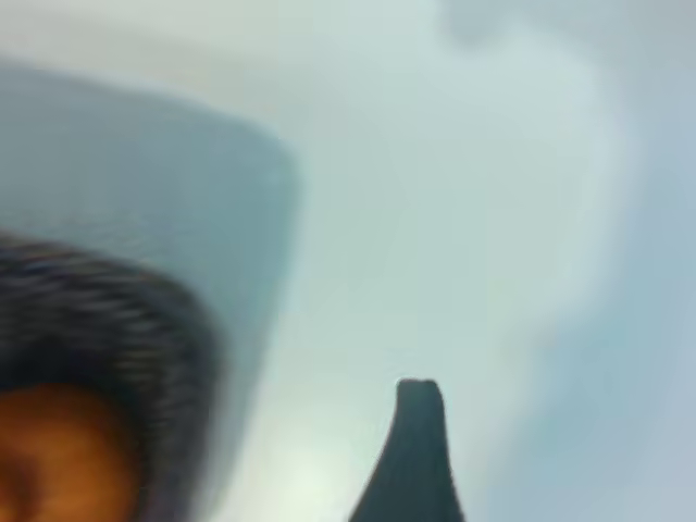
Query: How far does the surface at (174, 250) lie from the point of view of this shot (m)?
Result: about 0.271m
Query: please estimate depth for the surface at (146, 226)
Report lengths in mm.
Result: about 271mm
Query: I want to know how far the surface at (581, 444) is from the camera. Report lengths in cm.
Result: about 27.7cm
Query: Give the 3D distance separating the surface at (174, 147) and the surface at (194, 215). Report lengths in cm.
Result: about 3.4cm
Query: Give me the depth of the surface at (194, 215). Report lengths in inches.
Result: about 10.6in
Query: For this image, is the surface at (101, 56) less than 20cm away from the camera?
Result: no
